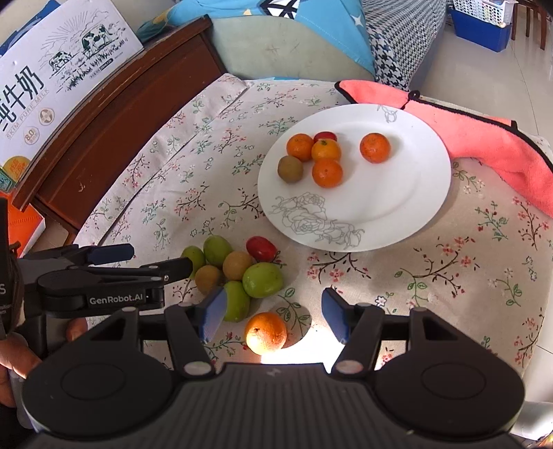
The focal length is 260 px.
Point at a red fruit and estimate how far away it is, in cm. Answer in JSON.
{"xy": [260, 248], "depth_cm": 22.8}
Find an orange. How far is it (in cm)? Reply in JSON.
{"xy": [265, 334], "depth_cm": 17.9}
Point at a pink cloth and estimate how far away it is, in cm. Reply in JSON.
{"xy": [479, 139], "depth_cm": 18.1}
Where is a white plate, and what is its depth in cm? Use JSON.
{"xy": [381, 203], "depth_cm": 22.1}
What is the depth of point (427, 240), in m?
0.20
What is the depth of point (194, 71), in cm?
42.4
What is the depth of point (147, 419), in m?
0.04
